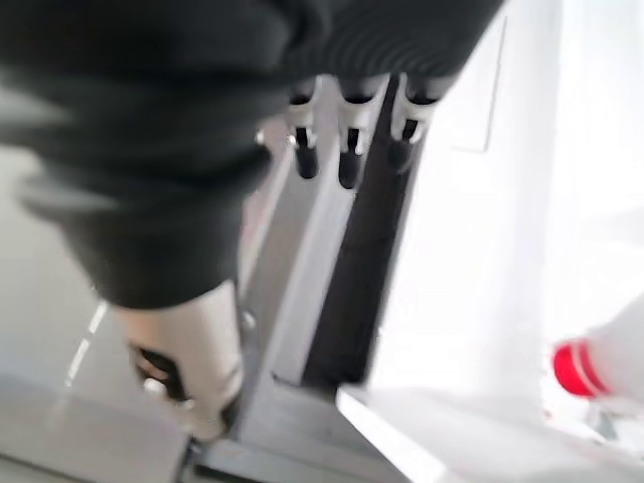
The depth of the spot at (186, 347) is 0.089 meters.
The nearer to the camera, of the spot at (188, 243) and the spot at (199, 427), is the spot at (188, 243).
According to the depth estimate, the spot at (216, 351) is 0.102 meters from the camera.
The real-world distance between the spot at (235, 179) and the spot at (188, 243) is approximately 0.017 meters.
